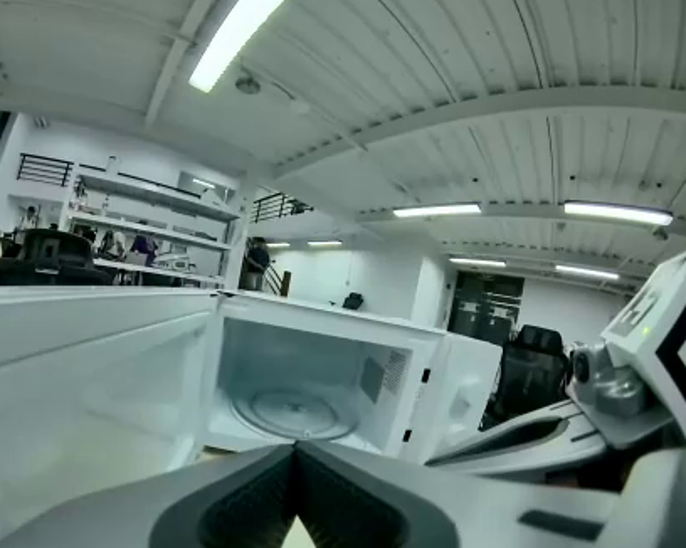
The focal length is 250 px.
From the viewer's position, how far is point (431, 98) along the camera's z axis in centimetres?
210.4

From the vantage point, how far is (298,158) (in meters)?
3.427

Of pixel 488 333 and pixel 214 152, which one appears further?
pixel 488 333

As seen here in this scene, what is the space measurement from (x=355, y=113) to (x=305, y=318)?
2.754 meters

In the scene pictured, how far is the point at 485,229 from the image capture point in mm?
4686

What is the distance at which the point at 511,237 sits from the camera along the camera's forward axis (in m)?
4.706

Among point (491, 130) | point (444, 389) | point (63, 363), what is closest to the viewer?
point (63, 363)

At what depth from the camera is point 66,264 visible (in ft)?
2.065

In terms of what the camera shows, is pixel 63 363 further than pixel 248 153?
No

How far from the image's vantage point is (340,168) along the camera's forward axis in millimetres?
3608

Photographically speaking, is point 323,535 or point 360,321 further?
point 360,321

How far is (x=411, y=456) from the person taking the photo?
344 millimetres

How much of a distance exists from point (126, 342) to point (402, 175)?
12.730 feet

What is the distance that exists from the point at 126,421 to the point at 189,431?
0.536 ft

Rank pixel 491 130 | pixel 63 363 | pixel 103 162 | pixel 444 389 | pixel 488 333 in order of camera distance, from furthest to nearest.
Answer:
pixel 488 333 → pixel 103 162 → pixel 491 130 → pixel 444 389 → pixel 63 363

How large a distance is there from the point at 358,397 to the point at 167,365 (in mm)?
431

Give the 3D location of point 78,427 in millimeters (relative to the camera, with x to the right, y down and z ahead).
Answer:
(-132, 74, 70)

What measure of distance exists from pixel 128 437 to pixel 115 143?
6002 mm

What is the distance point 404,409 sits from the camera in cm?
36.1

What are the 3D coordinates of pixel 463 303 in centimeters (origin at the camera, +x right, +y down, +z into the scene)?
(285.9, 62.7, 593.4)

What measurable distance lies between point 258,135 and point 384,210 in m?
2.668

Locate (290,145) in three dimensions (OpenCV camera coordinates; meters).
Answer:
(-0.631, -1.691, 3.179)

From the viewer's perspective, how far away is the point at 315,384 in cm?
58.0
